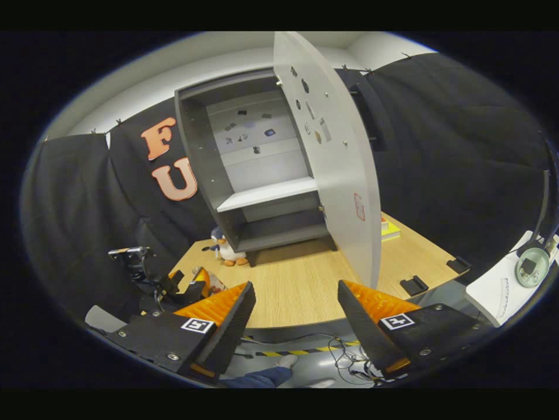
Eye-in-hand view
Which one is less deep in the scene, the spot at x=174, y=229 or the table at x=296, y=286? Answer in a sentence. Checking the spot at x=174, y=229 against the table at x=296, y=286, the one with less depth is the table at x=296, y=286.
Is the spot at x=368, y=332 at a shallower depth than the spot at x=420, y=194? Yes.
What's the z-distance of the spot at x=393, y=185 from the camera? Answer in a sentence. The distance from the camera to the spot at x=393, y=185 is 40.1 in.
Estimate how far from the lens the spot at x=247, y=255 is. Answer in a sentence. The spot at x=247, y=255 is at a depth of 36.1 in.
